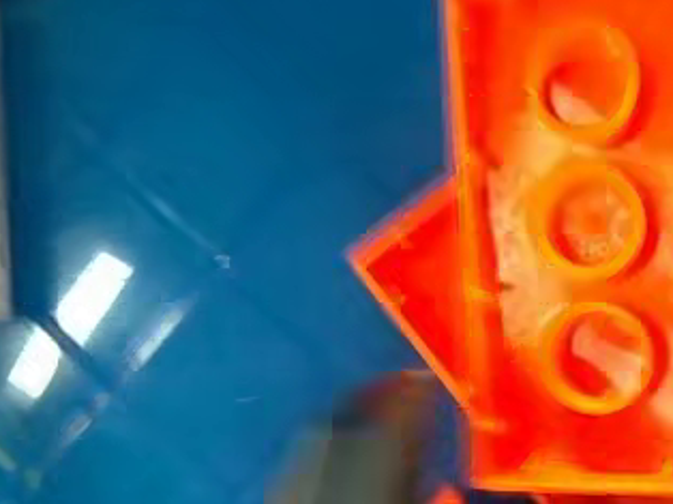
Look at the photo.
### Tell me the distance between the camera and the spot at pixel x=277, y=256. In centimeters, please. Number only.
15.0

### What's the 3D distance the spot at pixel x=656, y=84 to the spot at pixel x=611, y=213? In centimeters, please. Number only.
1.5

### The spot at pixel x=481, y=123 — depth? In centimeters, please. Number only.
10.0

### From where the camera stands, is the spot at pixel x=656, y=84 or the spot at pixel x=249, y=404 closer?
spot at pixel x=656, y=84

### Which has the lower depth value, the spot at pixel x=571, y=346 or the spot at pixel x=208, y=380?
spot at pixel x=571, y=346

